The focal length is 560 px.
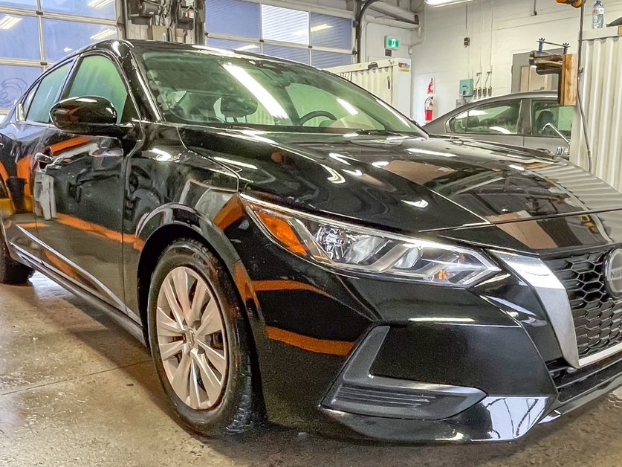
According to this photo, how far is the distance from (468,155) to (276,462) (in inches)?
44.3

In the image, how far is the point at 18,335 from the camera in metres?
2.71

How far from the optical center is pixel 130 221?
188 cm

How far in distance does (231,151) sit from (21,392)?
1.28 metres

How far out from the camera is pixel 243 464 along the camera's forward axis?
1601 mm

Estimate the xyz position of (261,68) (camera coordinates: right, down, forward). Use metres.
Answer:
(-0.21, -0.71, 2.40)

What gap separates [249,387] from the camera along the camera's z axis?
4.98 ft

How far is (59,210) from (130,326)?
71cm

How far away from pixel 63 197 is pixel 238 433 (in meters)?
1.34

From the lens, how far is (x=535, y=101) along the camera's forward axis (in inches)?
212

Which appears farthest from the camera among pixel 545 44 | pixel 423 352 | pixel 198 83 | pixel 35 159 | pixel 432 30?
pixel 432 30

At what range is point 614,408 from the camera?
1.94 m

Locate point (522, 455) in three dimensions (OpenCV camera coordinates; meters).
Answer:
(0.63, 0.66, 1.64)

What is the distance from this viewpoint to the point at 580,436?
5.72 feet

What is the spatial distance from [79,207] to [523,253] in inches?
67.3

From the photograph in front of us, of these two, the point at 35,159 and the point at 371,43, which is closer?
the point at 35,159

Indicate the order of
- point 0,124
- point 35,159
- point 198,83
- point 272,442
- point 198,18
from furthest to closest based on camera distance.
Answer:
point 198,18 > point 0,124 > point 35,159 > point 198,83 > point 272,442

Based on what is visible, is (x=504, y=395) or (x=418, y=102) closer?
(x=504, y=395)

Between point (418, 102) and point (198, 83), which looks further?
point (418, 102)

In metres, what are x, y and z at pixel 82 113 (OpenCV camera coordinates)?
(-0.78, -0.41, 1.93)

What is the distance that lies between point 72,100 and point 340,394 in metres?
1.42

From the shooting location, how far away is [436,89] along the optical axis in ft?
43.9

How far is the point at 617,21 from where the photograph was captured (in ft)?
11.4
